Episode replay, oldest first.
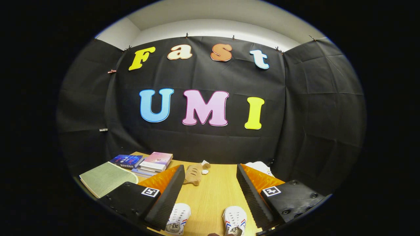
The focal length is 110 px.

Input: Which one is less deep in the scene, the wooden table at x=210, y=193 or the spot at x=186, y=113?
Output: the wooden table at x=210, y=193
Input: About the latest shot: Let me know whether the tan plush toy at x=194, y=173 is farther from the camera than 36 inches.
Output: no
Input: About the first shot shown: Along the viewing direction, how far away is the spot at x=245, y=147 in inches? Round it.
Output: 35 inches
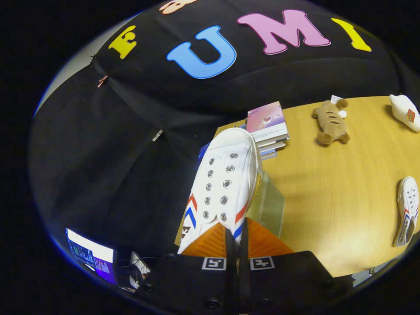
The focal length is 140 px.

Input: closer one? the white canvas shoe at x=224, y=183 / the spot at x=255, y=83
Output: the white canvas shoe at x=224, y=183
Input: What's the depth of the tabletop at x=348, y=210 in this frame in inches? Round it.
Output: 8 inches
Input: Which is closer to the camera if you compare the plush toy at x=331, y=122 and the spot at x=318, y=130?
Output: the plush toy at x=331, y=122
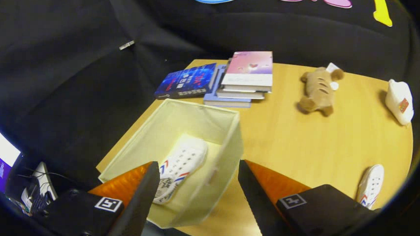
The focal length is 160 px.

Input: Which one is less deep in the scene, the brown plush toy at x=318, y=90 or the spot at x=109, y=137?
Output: the brown plush toy at x=318, y=90
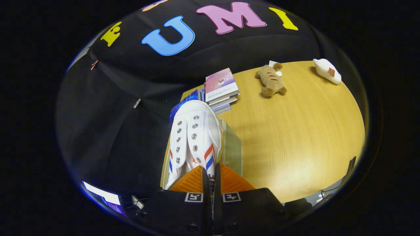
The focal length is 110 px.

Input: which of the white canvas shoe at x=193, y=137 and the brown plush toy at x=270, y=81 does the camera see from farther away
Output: the brown plush toy
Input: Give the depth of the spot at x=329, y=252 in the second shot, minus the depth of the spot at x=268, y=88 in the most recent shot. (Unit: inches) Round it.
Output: -9 inches
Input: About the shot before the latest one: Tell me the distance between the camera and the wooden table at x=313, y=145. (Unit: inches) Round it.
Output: 15 inches
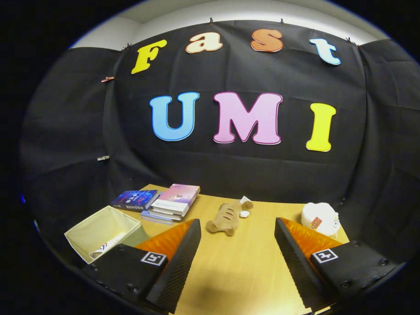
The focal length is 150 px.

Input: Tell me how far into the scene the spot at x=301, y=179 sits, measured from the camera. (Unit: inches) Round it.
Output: 29 inches
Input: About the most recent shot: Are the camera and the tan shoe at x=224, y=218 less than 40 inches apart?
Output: yes
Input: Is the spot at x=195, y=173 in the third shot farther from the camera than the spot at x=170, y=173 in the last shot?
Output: no
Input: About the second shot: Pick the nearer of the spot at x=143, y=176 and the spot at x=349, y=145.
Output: the spot at x=349, y=145
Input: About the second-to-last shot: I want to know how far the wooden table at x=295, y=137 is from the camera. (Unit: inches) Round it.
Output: 12 inches
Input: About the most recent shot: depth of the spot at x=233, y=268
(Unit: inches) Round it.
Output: 13 inches
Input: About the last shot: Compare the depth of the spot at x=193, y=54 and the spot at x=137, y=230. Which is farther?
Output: the spot at x=193, y=54
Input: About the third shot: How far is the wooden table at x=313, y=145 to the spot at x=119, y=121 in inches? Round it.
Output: 42 inches
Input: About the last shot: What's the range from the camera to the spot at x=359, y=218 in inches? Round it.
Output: 20 inches
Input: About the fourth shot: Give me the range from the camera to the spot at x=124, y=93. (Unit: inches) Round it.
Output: 29 inches
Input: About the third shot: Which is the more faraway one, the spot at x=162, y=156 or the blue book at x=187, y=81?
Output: the blue book at x=187, y=81
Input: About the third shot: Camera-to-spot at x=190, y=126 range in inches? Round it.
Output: 18 inches
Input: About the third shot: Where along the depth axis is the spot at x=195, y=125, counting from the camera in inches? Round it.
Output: 17 inches
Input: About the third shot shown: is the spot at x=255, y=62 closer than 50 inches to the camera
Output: yes
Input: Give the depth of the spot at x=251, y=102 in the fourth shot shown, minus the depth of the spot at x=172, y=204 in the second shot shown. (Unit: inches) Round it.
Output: -21 inches
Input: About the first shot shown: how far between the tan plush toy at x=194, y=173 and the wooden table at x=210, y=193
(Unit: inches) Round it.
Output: 6 inches
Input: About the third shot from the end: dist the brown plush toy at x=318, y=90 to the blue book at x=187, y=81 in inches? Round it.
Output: 20 inches
